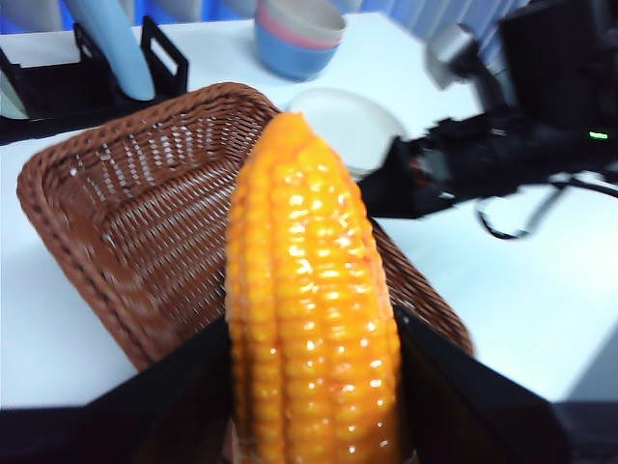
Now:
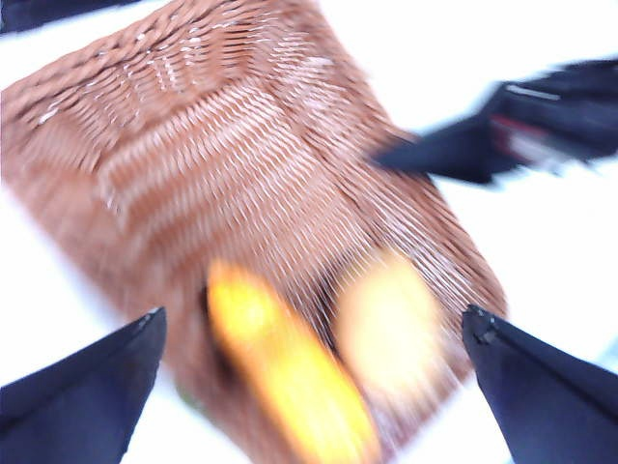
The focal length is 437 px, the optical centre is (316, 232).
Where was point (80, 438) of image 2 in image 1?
on the gripper
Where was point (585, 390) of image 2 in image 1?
on the gripper
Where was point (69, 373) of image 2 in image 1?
on the gripper
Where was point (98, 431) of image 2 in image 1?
on the gripper
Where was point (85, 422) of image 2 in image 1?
on the gripper
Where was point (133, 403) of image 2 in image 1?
on the gripper
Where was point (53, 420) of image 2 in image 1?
on the gripper
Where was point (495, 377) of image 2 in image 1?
on the gripper
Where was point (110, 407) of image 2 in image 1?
on the gripper
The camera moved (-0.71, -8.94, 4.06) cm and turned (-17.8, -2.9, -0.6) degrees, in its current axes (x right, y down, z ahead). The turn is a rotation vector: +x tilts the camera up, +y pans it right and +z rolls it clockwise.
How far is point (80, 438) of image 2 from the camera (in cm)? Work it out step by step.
In image 1: it moves with the camera, so can't triangulate
Estimated depth ≈ 7.5 cm
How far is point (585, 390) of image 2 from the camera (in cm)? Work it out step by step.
In image 1: it moves with the camera, so can't triangulate
Estimated depth ≈ 7.5 cm
